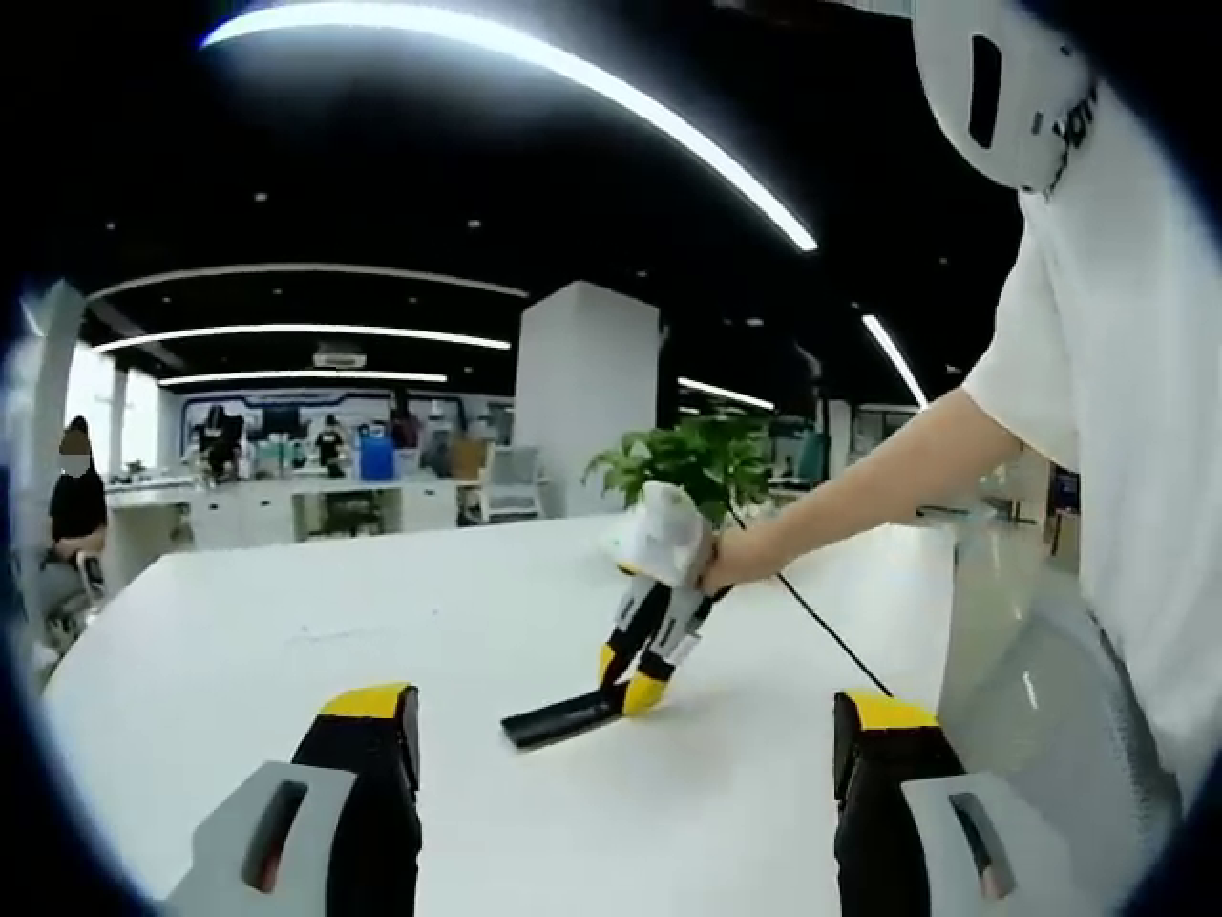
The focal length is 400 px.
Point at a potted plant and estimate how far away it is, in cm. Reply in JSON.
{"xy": [697, 469], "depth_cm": 74.7}
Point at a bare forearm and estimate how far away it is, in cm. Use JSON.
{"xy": [879, 488], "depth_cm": 27.9}
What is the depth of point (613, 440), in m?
3.114
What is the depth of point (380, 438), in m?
2.577
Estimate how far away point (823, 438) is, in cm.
176.0
